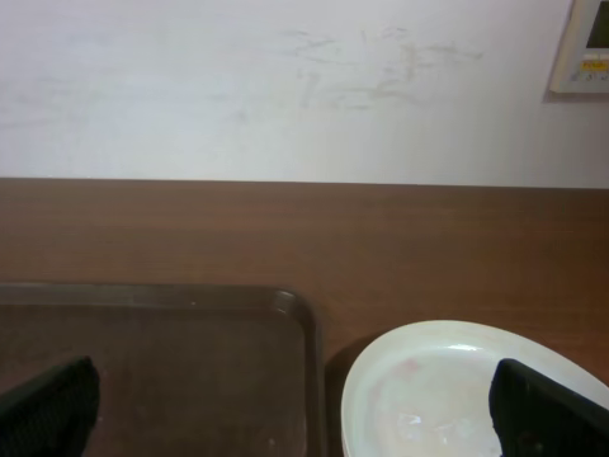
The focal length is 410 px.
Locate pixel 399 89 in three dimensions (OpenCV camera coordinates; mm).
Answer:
(131, -193, 575)

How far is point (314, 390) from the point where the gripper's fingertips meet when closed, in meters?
0.207

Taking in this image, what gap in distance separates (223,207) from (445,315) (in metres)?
0.316

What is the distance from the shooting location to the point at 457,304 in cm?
38.9

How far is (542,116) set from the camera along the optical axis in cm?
58.9

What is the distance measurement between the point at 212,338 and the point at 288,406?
0.091m

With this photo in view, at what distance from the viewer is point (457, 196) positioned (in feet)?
1.987

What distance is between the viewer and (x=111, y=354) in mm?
318

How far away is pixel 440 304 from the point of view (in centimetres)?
38.8

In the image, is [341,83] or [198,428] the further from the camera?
[341,83]

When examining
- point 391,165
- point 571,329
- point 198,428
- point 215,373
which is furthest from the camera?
point 391,165

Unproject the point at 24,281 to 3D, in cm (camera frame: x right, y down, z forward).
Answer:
(-27.9, 5.2, 39.9)

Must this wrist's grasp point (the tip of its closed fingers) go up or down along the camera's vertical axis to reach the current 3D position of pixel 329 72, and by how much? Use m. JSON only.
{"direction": "up", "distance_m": 0.248}

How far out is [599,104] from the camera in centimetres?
58.1

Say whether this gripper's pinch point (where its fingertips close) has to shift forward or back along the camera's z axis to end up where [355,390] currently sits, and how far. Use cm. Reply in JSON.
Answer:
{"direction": "forward", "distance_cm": 18.1}

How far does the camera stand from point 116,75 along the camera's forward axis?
560 mm

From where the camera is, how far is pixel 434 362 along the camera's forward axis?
1.007 feet

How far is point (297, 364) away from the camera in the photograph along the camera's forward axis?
1.041ft

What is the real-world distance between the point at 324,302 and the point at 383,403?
0.119 m

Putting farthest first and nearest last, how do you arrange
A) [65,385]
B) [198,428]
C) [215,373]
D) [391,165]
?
[391,165] → [215,373] → [198,428] → [65,385]

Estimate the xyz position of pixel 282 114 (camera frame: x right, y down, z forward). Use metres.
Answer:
(-0.032, -0.163, 0.590)

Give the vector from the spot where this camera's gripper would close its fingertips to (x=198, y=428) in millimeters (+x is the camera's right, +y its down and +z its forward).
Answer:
(-66, 96, 172)

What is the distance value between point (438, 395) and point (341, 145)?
40.2 cm

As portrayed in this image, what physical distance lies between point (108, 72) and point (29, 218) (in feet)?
0.732

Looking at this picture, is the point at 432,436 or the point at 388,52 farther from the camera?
the point at 388,52

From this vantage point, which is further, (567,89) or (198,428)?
(567,89)

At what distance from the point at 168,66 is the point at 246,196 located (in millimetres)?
207
